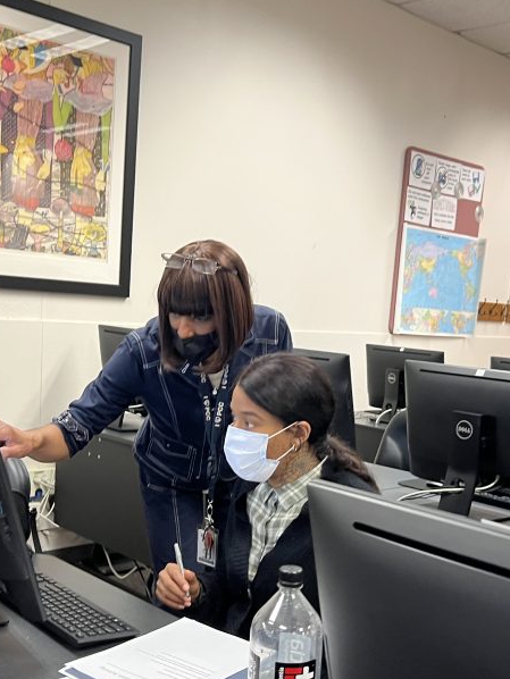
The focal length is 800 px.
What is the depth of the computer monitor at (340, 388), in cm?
279.7
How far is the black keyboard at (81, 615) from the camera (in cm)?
142.6
